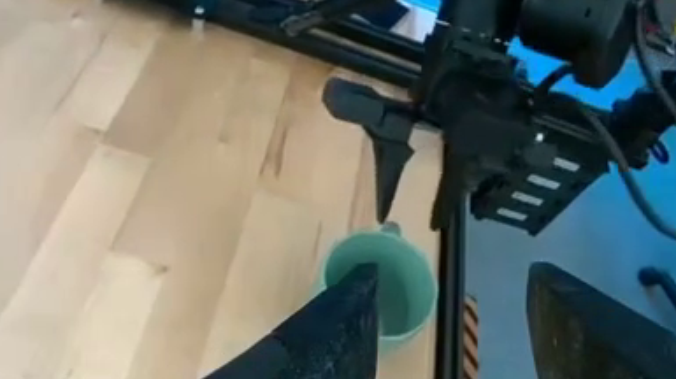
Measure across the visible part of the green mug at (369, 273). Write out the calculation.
Actual size ≈ 9.6 cm
Edges: (338, 242), (422, 325)
Apparent size = √((422 − 338)² + (325 − 242)²) = 118 px
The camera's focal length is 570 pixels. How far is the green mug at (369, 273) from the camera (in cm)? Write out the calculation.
Depth = focal length × actual size / apparent size = 570 × 9.6 / 118 = 46.4 cm
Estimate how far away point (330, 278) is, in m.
0.427
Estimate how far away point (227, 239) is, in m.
0.508
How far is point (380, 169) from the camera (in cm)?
43.4
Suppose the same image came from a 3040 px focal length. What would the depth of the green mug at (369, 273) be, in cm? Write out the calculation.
Depth = focal length × actual size / apparent size = 3040 × 9.6 / 118 = 247.3 cm
